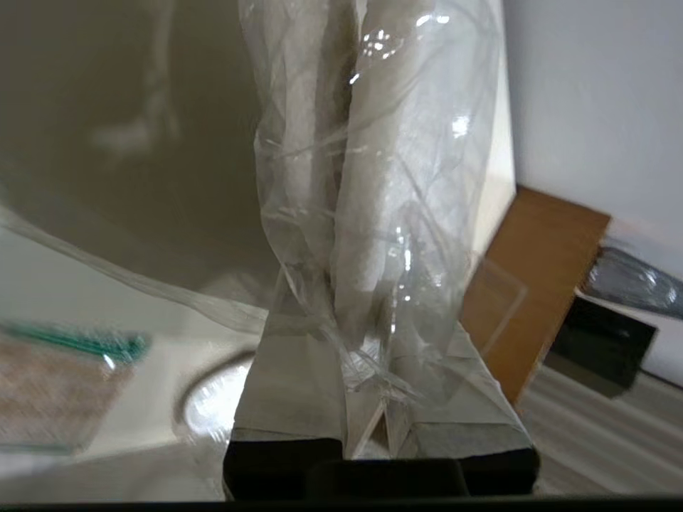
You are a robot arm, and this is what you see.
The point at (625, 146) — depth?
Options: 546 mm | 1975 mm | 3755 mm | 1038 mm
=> 546 mm
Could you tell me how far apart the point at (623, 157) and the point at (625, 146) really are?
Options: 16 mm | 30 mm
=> 30 mm
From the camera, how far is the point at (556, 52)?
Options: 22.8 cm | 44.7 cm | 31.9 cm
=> 44.7 cm
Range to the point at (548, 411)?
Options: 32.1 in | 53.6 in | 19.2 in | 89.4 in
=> 89.4 in
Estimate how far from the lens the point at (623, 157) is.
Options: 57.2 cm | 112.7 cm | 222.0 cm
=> 57.2 cm
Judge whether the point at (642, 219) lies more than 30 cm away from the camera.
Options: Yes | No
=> Yes
